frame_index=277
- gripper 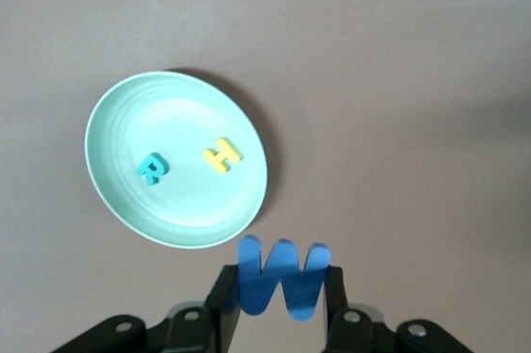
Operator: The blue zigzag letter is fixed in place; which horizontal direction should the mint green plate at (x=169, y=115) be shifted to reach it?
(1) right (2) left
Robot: (1)
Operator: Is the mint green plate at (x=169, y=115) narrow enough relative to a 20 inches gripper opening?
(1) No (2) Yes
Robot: (2)
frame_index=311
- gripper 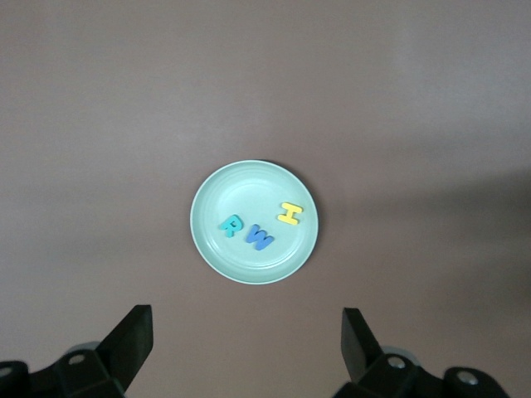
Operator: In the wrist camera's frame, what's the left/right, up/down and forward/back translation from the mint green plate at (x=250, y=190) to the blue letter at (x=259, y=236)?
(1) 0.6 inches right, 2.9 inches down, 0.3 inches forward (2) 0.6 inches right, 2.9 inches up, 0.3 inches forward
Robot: (1)
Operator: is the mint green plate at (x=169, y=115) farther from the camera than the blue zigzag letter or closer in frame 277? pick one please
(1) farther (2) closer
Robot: (1)
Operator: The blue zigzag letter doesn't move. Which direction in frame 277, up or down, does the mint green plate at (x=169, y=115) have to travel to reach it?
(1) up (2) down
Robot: (2)
